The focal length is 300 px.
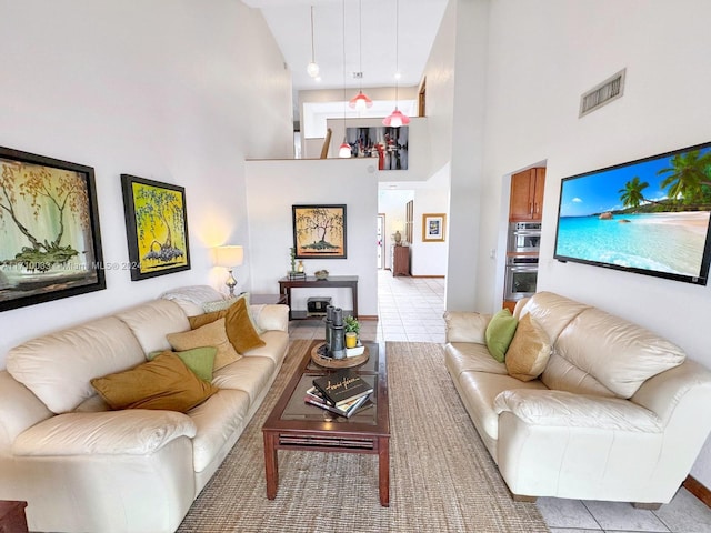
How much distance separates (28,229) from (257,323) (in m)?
1.75

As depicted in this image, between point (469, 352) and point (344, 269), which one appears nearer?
point (469, 352)

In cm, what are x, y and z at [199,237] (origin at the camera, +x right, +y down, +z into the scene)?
(-170, -32, 330)

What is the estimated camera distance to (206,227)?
3.42 metres

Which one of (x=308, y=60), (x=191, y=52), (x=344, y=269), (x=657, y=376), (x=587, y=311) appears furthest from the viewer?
(x=308, y=60)

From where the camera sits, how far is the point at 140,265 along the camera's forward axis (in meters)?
2.44

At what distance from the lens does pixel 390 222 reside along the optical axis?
1024cm

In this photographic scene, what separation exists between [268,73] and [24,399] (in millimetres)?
5561

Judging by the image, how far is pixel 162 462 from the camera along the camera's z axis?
4.29 ft

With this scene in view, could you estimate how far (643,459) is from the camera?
145 centimetres

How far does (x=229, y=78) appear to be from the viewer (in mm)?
3873

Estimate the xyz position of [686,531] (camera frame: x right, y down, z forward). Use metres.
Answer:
(1.61, 1.29, 1.47)

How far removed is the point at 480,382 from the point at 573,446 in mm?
636

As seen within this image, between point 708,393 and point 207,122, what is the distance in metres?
4.35

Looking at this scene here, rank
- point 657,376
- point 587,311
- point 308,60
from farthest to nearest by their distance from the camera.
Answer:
point 308,60 → point 587,311 → point 657,376

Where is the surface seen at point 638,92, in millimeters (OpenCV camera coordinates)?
(1784, -1097, 1911)

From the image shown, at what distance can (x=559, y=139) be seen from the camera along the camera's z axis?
272 cm

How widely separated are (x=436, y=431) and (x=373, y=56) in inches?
274

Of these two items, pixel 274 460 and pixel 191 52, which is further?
pixel 191 52

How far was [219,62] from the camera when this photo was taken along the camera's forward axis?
362 cm

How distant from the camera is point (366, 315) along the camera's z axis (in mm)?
4812

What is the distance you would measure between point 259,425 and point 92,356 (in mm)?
1170

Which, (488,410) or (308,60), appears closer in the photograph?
(488,410)
